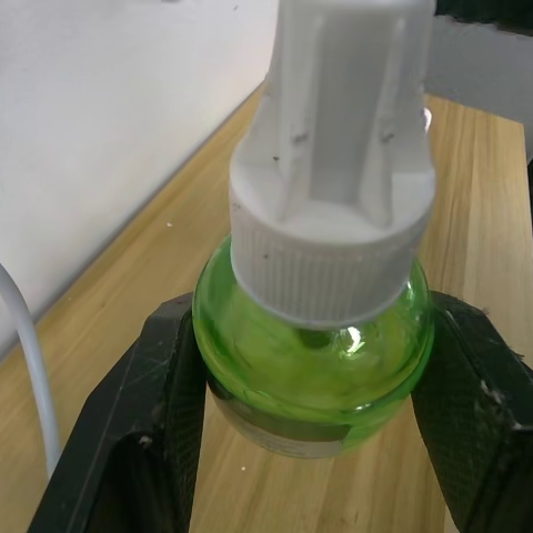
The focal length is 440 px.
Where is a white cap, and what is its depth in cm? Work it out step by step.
Pixel: (295, 230)
Edges: (231, 164), (431, 164)
Apparent size = 431 - 231 = 200 px
True size ~ 2.6 cm
Distance from the camera = focal length * true size / apparent size = 440 * 2.6 / 200 = 5.7 cm
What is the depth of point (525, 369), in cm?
6.4
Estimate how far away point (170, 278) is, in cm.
29.1
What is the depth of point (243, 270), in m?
0.062
